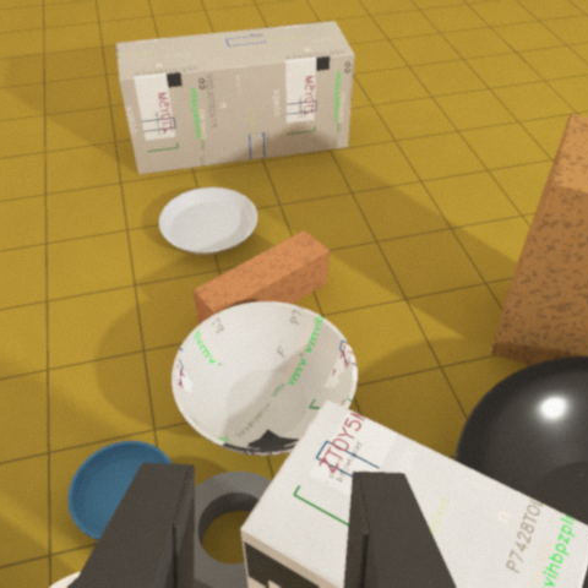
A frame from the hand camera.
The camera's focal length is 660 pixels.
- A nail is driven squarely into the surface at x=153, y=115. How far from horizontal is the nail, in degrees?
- 0°
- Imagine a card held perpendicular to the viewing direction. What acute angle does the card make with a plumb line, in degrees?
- 47°
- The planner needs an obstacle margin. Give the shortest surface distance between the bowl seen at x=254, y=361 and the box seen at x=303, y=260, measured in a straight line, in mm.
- 6 mm
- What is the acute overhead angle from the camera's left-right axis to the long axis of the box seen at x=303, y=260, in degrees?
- 39°
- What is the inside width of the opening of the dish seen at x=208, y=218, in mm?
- 63 mm
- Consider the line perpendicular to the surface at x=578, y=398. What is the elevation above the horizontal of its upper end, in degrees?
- 48°
